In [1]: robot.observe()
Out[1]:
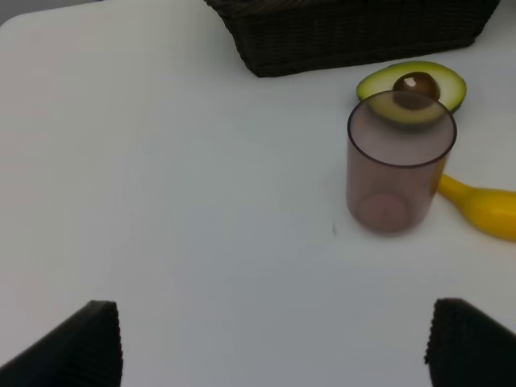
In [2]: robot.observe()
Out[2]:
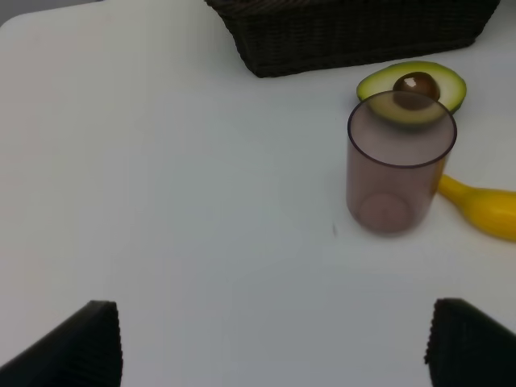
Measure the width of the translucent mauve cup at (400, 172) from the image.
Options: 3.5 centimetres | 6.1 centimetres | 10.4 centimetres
6.1 centimetres
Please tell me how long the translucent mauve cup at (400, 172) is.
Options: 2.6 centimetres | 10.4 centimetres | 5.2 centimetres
10.4 centimetres
